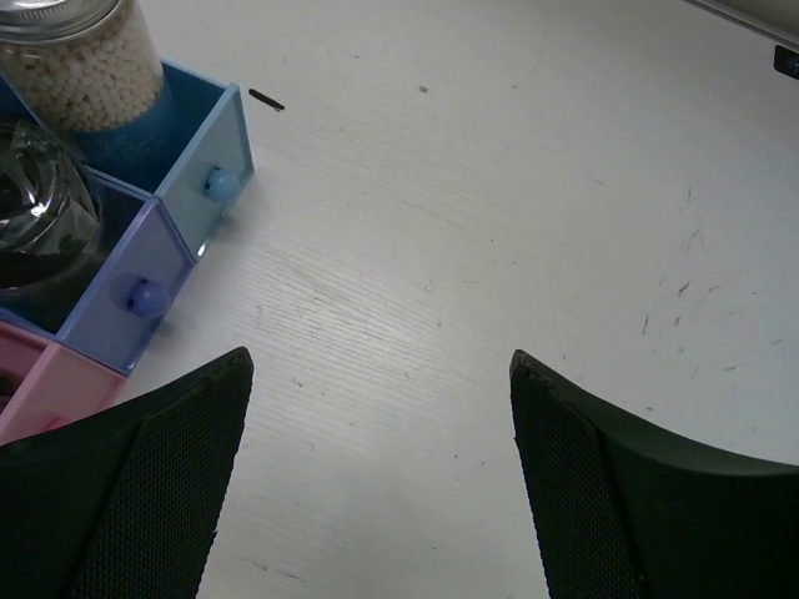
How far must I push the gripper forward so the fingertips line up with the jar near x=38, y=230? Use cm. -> 4.7 centimeters
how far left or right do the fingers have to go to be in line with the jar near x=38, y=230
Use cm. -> 12.3 centimeters to the left
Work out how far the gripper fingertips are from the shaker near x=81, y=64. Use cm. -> 15.4 centimeters
